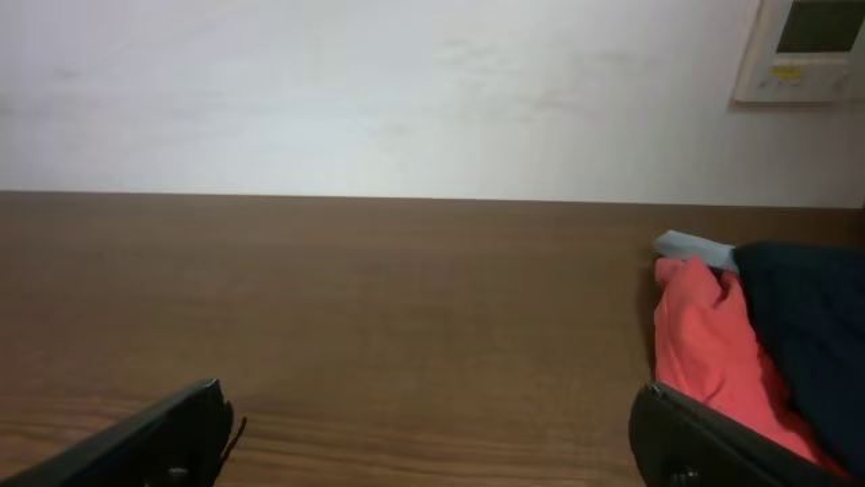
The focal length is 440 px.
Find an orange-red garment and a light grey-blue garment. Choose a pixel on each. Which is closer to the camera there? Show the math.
Orange-red garment: pixel (717, 365), depth ≈ 30.3 cm
Light grey-blue garment: pixel (680, 245), depth ≈ 43.1 cm
Comparison: 30.3 < 43.1
Closer: orange-red garment
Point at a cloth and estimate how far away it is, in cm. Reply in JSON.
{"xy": [803, 282], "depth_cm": 33.8}
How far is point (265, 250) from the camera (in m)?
0.506
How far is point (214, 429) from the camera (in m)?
0.090
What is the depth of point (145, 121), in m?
0.613
